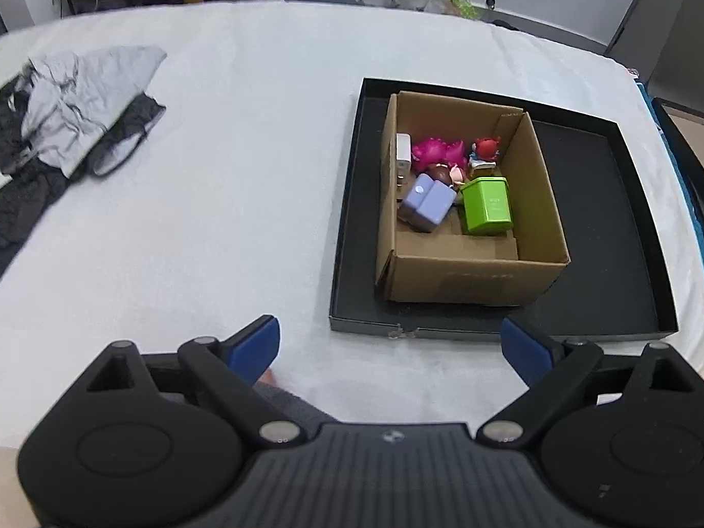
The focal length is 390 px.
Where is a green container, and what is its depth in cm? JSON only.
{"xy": [487, 214], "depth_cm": 37.2}
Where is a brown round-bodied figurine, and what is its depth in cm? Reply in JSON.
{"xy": [439, 170], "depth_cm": 41.2}
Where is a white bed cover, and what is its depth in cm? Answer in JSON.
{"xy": [215, 231], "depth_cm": 39.0}
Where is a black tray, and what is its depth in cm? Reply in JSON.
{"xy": [613, 293], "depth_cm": 41.1}
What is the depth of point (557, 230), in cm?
32.0
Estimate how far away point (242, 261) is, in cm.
37.6
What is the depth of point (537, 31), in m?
1.503
